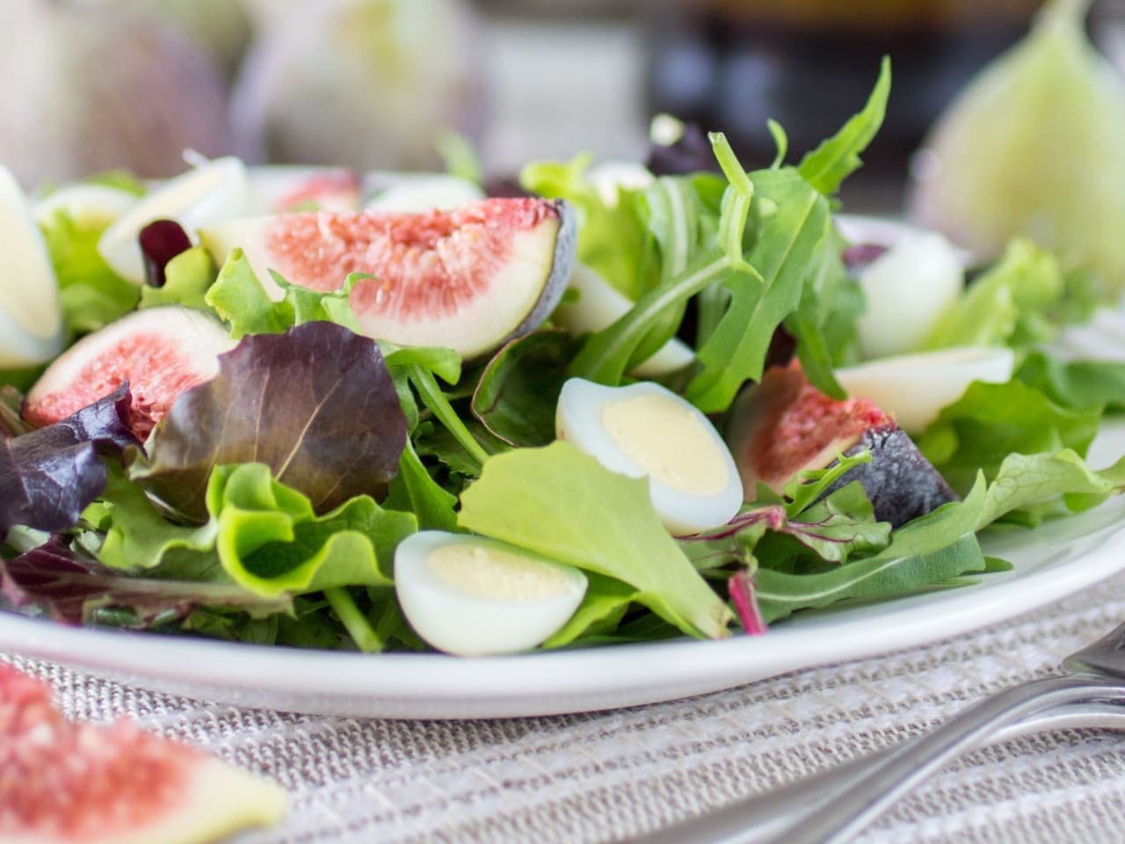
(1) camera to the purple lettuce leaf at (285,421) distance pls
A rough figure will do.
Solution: Around 236 mm.
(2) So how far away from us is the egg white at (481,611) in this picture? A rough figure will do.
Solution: Around 215 mm.
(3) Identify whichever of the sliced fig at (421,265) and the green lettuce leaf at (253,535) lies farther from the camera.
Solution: The sliced fig.
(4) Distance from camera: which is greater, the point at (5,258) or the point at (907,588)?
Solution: The point at (5,258).
